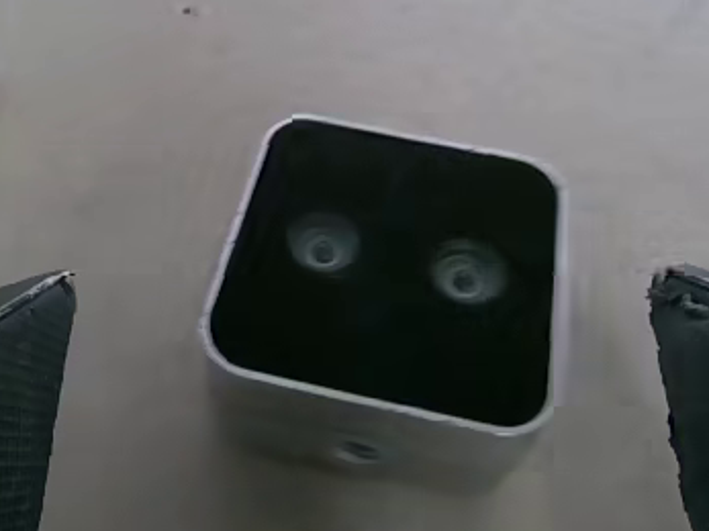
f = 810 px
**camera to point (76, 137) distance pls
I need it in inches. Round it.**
5 inches

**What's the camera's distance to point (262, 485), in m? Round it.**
0.10 metres

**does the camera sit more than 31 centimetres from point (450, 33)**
No

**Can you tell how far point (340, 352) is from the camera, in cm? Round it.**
9 centimetres

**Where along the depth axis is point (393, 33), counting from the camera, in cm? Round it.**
15 centimetres

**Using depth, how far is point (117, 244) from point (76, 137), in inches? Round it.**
1 inch

